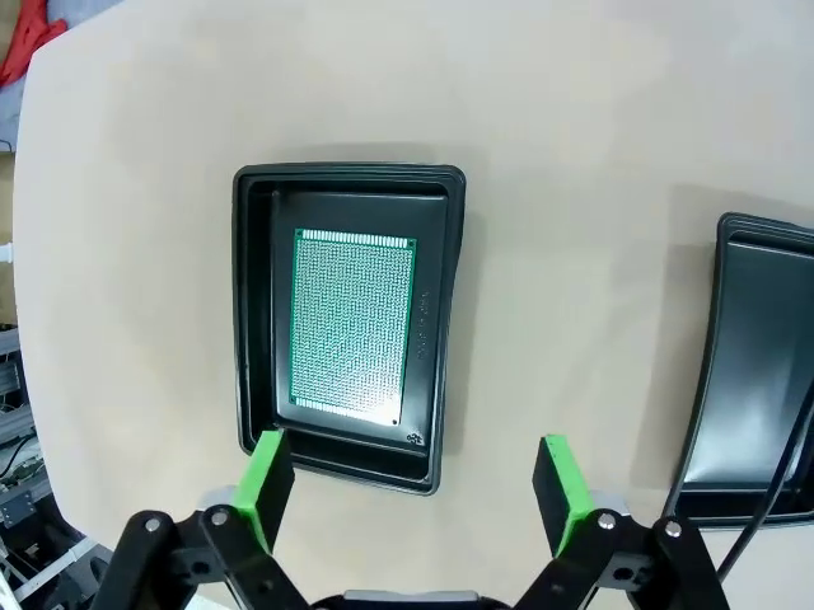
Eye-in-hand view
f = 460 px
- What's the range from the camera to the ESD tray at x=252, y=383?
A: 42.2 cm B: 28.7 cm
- B
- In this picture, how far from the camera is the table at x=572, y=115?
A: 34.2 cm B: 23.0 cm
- B
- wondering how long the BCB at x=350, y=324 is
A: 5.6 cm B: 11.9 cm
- B
